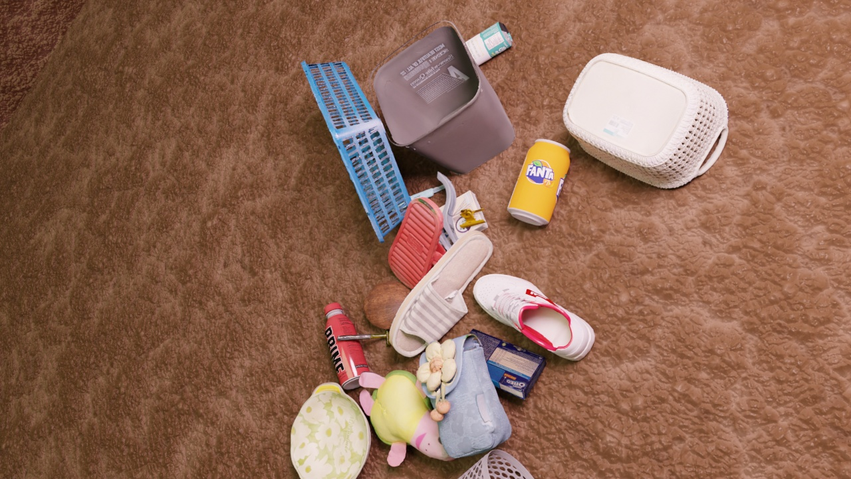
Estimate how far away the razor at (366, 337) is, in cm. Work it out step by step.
Opposite edges: (336, 339), (389, 334)
Real size across the view ≈ 10.6 cm
Size in pixels = √((389 - 336)² + (339 - 334)²) = 53 px
Focal length ≈ 610 px
Distance = focal length × real size / size in pixels = 610 × 10.6 / 53 = 122.0 cm
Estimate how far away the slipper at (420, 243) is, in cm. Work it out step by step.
Opposite edges: (437, 204), (403, 284)
Real size across the view ≈ 16.2 cm
Size in pixels = √((437 - 403)² + (284 - 204)²) = 87 px
Distance = focal length × real size / size in pixels = 610 × 16.2 / 87 = 113.6 cm
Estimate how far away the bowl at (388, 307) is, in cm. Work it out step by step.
Opposite edges: (395, 280), (371, 324)
Real size across the view ≈ 9.9 cm
Size in pixels = √((395 - 371)² + (324 - 280)²) = 50 px
Distance = focal length × real size / size in pixels = 610 × 9.9 / 50 = 120.8 cm
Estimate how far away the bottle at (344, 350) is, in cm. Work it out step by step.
Opposite edges: (331, 303), (357, 387)
Real size across the view ≈ 18.1 cm
Size in pixels = √((357 - 331)² + (387 - 303)²) = 88 px
Distance = focal length × real size / size in pixels = 610 × 18.1 / 88 = 125.5 cm
